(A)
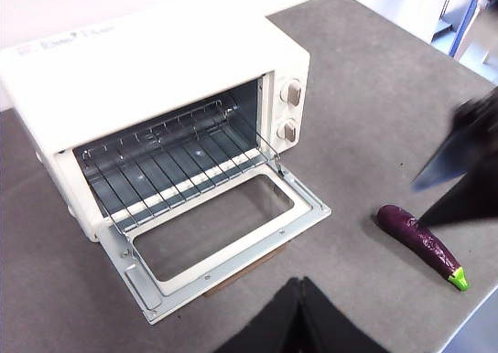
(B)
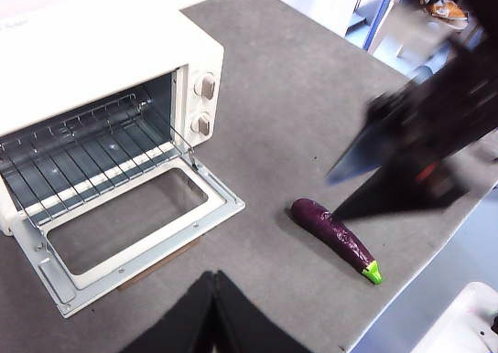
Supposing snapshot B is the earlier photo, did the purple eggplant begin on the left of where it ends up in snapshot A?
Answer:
yes
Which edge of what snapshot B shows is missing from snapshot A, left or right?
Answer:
right
